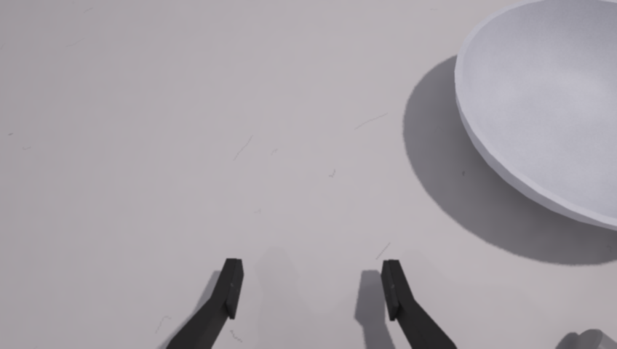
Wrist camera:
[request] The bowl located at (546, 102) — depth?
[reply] 0.192 m from the camera.
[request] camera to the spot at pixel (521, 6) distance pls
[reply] 0.182 m, roughly.
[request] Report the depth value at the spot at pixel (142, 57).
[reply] 0.233 m from the camera.
